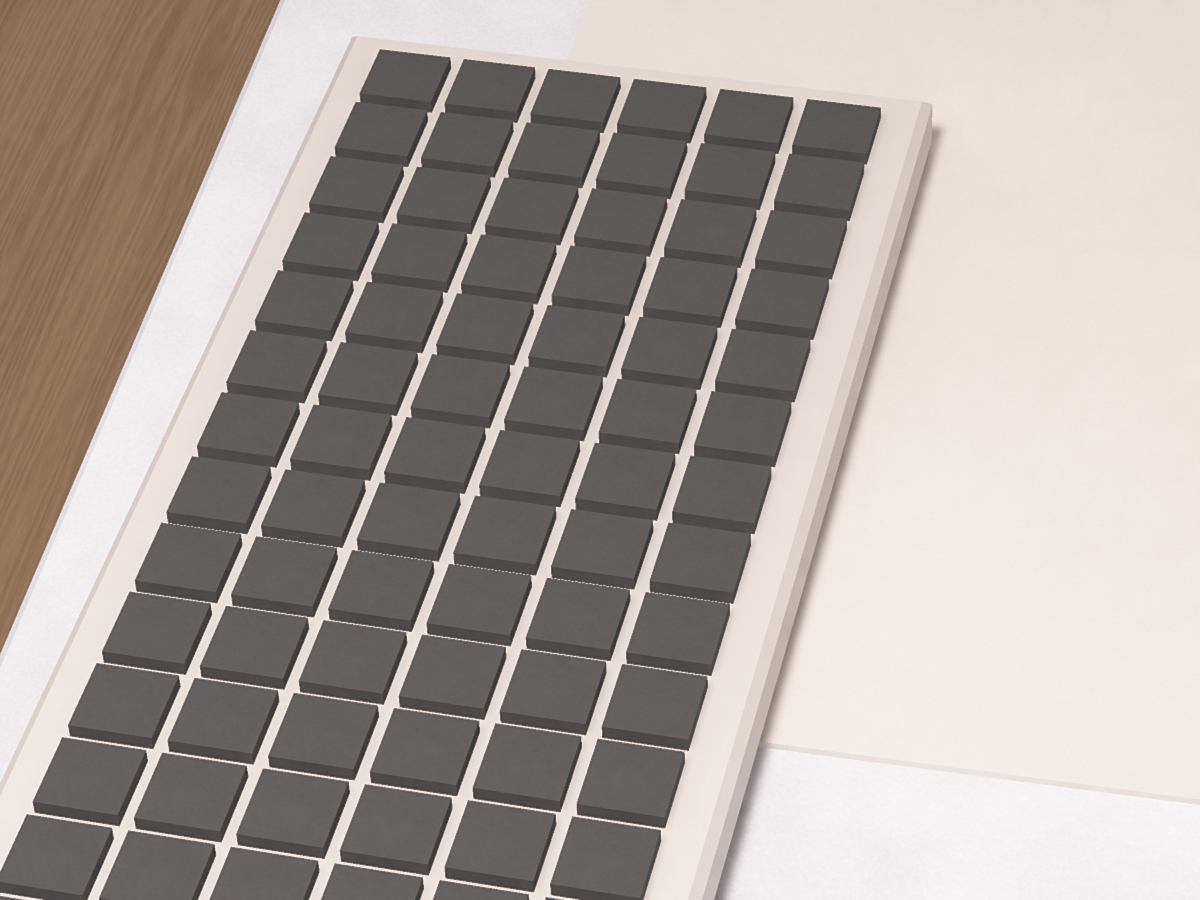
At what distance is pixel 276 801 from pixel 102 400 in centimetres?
121.9

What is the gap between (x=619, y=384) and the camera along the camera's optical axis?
0.775m

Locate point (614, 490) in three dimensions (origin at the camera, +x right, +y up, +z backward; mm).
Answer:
(3, -8, -753)

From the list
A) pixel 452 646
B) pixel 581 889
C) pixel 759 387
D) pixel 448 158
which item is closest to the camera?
pixel 581 889

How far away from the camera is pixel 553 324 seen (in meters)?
0.789

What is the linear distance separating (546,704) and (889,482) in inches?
3.97

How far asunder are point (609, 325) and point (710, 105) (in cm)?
7.8

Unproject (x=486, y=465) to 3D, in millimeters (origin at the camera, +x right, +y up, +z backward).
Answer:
(-22, -3, -759)

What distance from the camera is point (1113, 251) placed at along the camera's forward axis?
2.708ft

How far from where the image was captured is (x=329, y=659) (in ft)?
2.371

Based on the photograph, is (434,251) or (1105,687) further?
(434,251)

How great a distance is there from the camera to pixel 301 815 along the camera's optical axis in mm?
695

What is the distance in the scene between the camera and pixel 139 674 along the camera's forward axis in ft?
2.368

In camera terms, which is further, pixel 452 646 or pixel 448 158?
pixel 448 158

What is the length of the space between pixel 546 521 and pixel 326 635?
0.050m

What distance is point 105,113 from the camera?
6.779 feet

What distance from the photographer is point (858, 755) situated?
0.723 m
